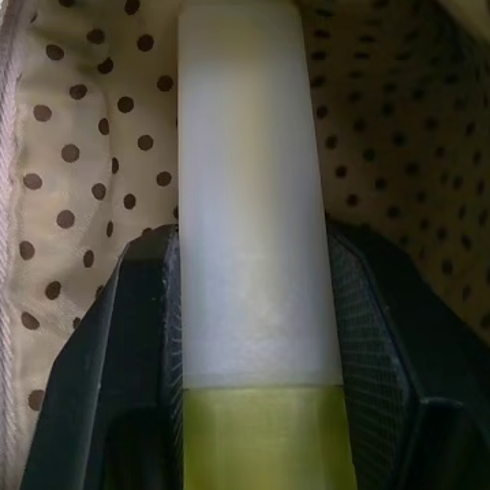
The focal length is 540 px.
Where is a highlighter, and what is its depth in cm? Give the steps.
Location: (250, 240)
Edges: (182, 266), (329, 264)
Size in the image = sqrt((329 - 182)^2 + (266 - 264)^2) = 147 px
True size ≈ 2.3 cm
Depth = focal length * true size / size in the image = 540 * 2.3 / 147 = 8.4 cm
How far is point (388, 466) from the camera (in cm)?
6.2
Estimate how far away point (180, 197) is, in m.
0.090
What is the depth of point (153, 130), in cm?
11.1
